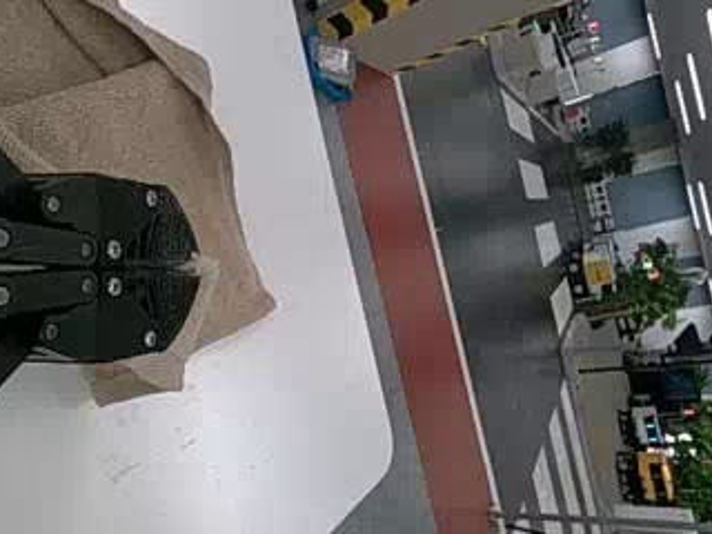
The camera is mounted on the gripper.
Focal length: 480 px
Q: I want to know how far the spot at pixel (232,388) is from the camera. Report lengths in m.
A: 0.38 m.
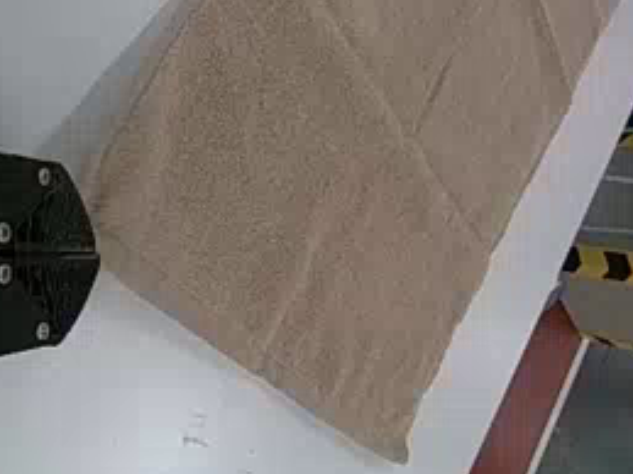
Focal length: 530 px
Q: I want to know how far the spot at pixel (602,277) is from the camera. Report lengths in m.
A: 2.24 m.
